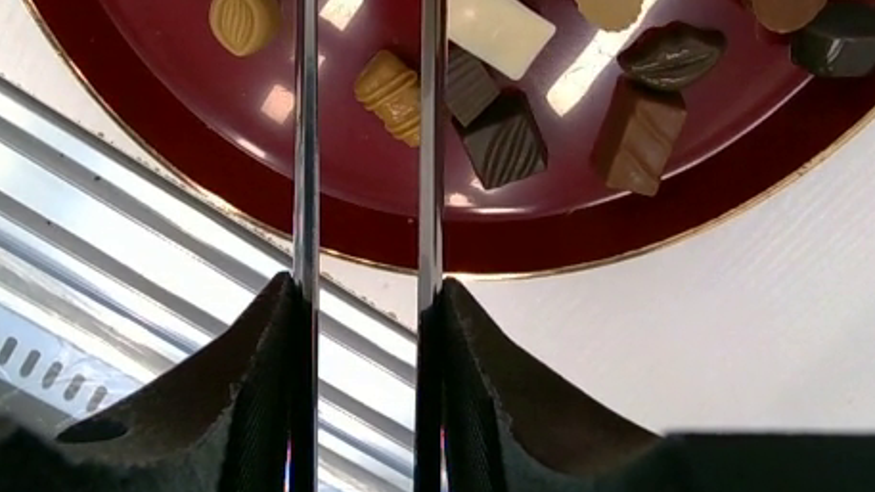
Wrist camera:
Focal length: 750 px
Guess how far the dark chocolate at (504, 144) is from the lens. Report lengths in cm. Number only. 24.9
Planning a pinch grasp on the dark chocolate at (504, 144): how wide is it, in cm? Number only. 2.4
